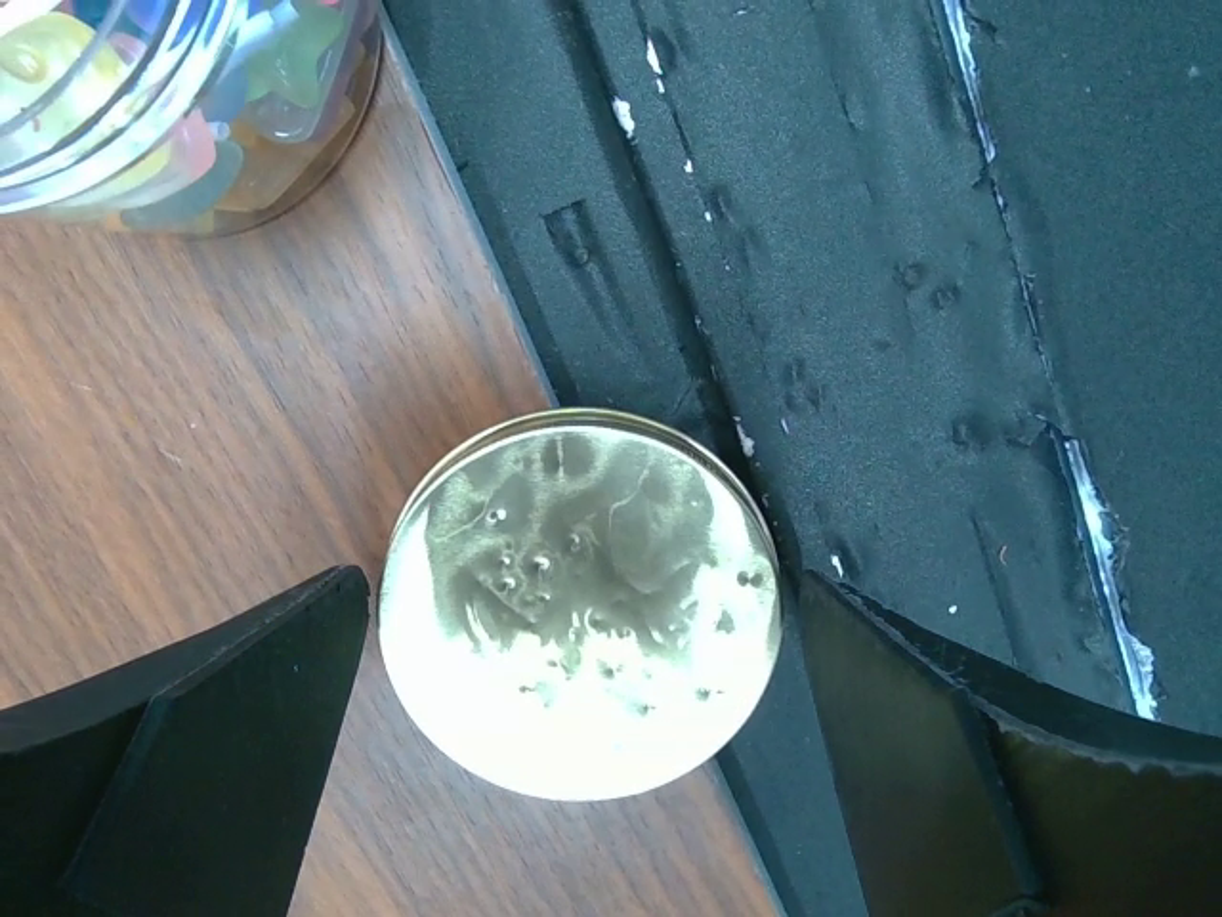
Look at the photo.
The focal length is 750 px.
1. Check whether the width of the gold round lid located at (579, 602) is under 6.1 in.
yes
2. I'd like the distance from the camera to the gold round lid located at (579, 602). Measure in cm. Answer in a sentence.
The gold round lid located at (579, 602) lies at roughly 13.7 cm from the camera.
